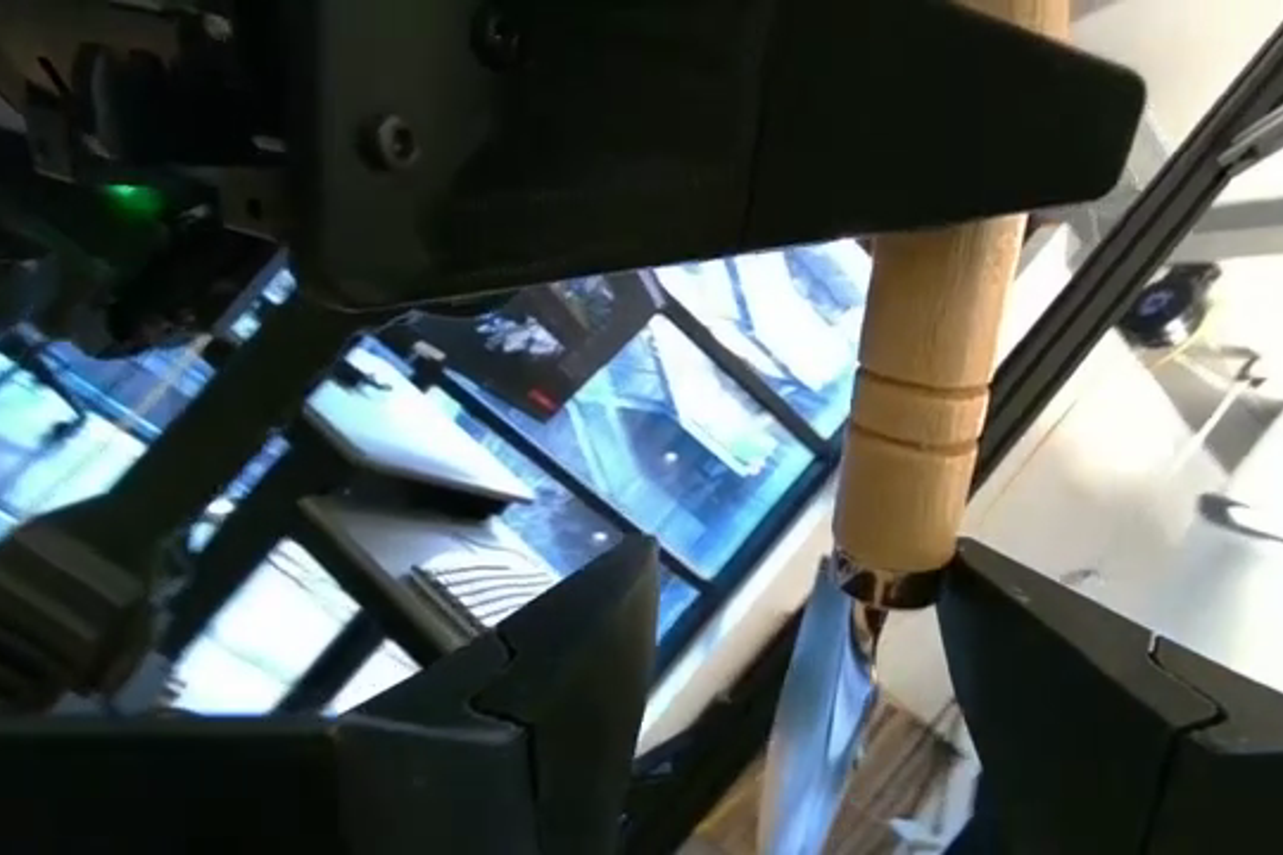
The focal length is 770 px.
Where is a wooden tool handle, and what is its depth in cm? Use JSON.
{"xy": [942, 276], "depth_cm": 8.3}
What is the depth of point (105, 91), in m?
0.066
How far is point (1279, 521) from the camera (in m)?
2.480
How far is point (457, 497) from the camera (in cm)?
135.0
